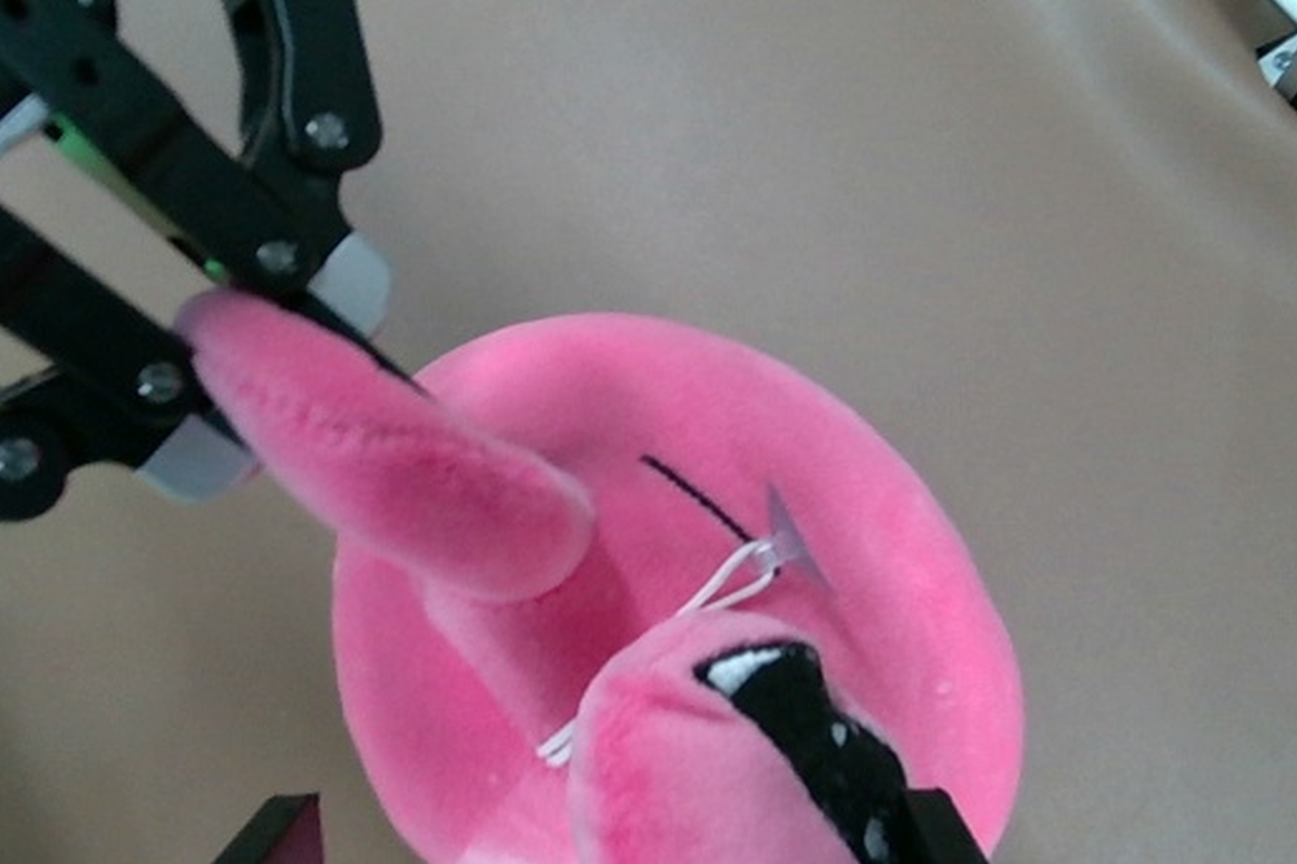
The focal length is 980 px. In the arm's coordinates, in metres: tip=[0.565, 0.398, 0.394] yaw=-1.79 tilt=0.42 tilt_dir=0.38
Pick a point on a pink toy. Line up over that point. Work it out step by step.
Pink toy: at (615, 754)
Spot straight below the gripper: (611, 804)
Gap right in the image ≈ 0.008 m
Gap up in the image ≈ 0.010 m
Image right, in the arm's axes = (cos(yaw), sin(yaw)) = (cos(-1.79), sin(-1.79)) = (-0.217, -0.976)
Image up, in the arm's axes = (-sin(yaw), cos(yaw)) = (0.976, -0.217)
Move = gap right * image right + gap up * image up = 0.008 * (-0.217, -0.976) + 0.010 * (0.976, -0.217) = (0.008, -0.010) m
New position = tip + move = (0.565, 0.398) + (0.008, -0.010) = (0.573, 0.388) m
Distance to move = sqrt(0.008^2 + (-0.010)^2) = 0.013 m
Lined up to begin with (within 0.02 m)? 0.013 < 0.02, so yes
